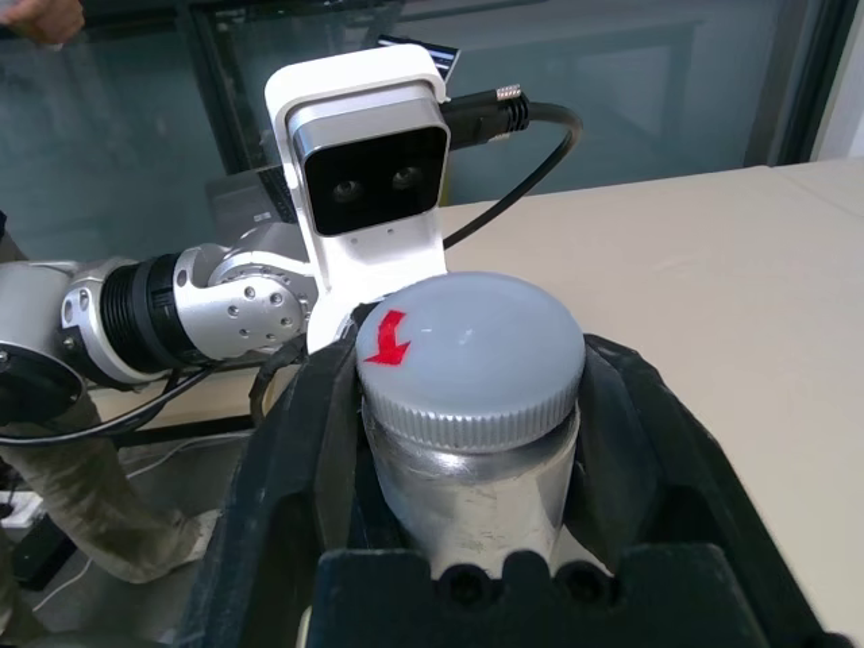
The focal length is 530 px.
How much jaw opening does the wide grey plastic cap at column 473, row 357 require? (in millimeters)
Something like 48 mm.
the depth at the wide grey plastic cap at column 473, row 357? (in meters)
I'd estimate 0.11 m.
